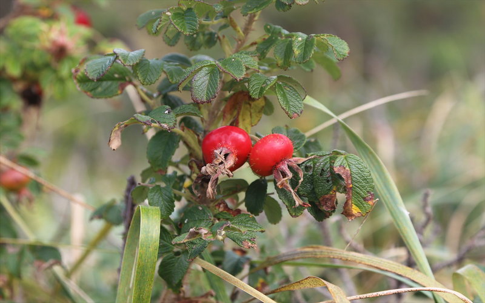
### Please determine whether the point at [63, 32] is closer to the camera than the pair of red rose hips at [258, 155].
no

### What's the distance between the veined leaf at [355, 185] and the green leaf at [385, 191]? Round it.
Estimated: 6cm.

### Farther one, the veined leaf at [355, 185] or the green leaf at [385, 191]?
That's the green leaf.

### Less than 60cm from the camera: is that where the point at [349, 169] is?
yes

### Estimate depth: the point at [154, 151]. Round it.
Maybe 35cm.

